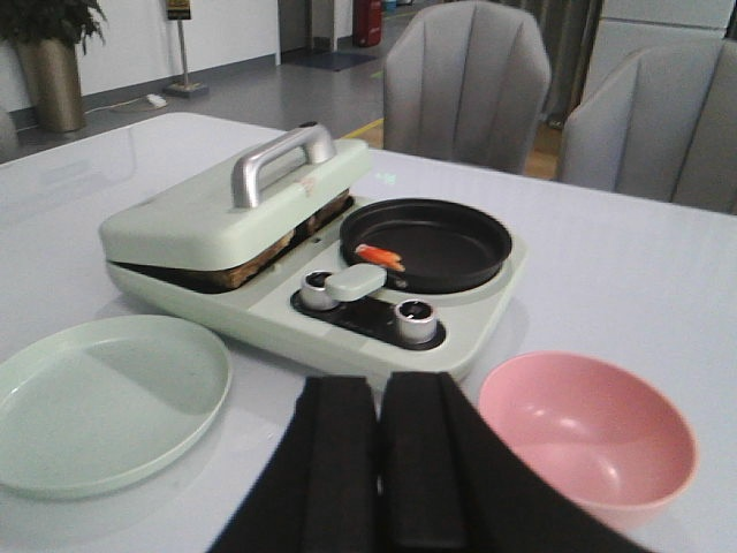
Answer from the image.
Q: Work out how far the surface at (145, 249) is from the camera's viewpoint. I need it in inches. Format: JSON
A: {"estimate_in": 19.0}
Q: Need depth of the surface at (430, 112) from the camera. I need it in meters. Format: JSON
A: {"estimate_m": 1.786}
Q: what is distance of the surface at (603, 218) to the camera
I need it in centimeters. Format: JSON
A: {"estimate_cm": 76.8}
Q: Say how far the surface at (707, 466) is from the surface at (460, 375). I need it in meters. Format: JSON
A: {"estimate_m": 0.189}
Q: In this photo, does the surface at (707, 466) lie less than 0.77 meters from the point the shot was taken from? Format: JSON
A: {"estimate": true}
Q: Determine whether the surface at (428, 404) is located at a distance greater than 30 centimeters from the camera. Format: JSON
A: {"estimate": false}
